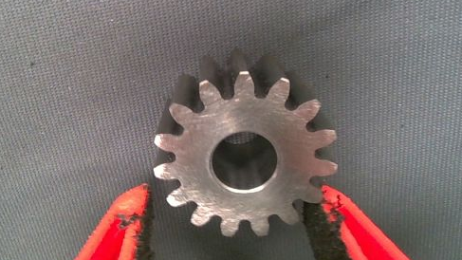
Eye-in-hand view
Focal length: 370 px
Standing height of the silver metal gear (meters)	0.026
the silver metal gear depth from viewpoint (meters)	0.095
